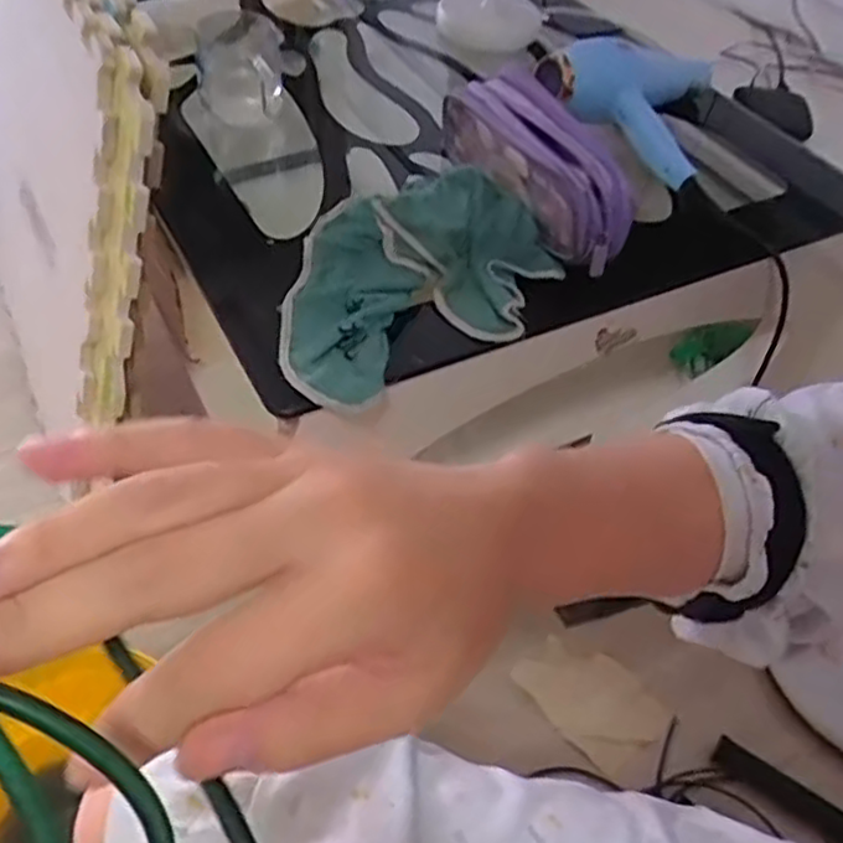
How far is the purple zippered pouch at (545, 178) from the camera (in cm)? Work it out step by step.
Endpoints: (452, 93), (622, 248)
Actual size ≈ 20.6 cm
Size in pixels = sqrt((622 - 452)^2 + (248 - 93)^2) = 230 px
Focal length ≈ 810 px
Distance from the camera = focal length * actual size / size in pixels = 810 * 20.6 / 230 = 72.5 cm
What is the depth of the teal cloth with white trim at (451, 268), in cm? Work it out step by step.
Endpoints: (284, 377), (559, 259)
Actual size ≈ 24.5 cm
Size in pixels = sqrt((559 - 284)^2 + (377 - 259)^2) = 299 px
Distance from the camera = focal length * actual size / size in pixels = 810 * 24.5 / 299 = 66.4 cm
